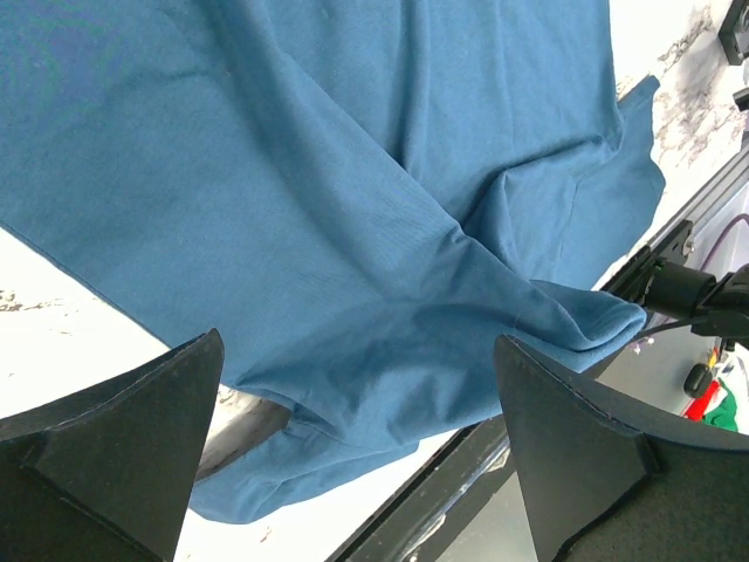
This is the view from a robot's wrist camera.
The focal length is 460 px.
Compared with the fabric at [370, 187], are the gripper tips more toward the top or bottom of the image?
Bottom.
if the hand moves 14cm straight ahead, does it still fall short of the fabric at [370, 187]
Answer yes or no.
No.
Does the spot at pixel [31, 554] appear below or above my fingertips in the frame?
Below.
